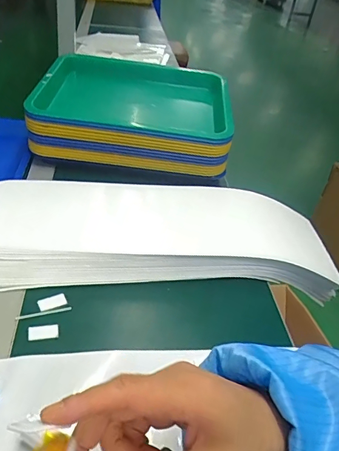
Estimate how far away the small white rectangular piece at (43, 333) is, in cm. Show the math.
Edge pixels: (27, 334), (58, 331)
Actual size ≈ 3.3 cm
Size in pixels = √((58 − 27)² + (334 − 331)²) = 31 px
Focal length ≈ 400 px
Depth = focal length × actual size / size in pixels = 400 × 3.3 / 31 = 42.6 cm
